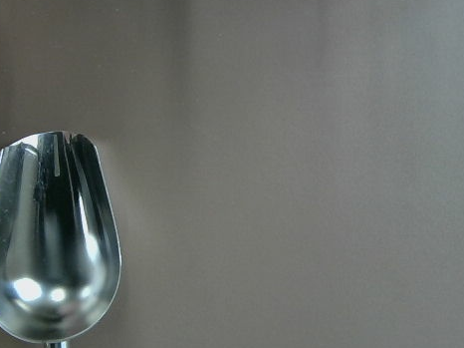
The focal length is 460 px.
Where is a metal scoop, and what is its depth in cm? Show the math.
Pixel: (52, 259)
Opposite edges: (39, 342), (71, 134)
Span in pixels = √((71 − 39)² + (342 − 134)²) = 210 px
True span ≈ 15.2 cm
Depth = focal length × true span / span in pixels = 460 × 15.2 / 210 = 33.3 cm
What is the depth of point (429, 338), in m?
0.39
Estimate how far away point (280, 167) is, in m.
0.38
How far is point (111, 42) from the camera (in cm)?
36.5
